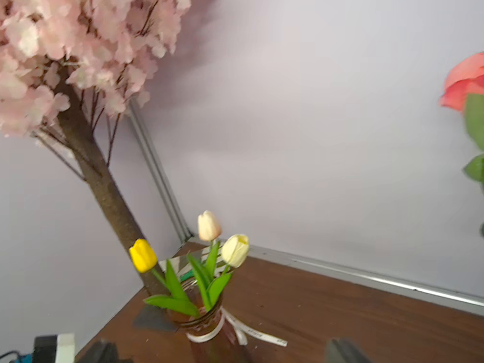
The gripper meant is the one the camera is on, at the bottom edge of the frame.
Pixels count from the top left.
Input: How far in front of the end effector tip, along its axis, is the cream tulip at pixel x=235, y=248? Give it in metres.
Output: ~0.292 metres
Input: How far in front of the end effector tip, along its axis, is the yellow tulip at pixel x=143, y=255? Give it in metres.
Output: ~0.326 metres
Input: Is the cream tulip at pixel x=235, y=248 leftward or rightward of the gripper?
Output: right
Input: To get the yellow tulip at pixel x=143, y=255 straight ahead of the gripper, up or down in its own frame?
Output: down
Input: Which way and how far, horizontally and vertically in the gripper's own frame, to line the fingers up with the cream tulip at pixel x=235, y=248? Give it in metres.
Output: 0.039 metres right, 0.192 metres down
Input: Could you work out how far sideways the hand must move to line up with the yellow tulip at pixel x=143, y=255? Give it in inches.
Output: 3.9 inches left
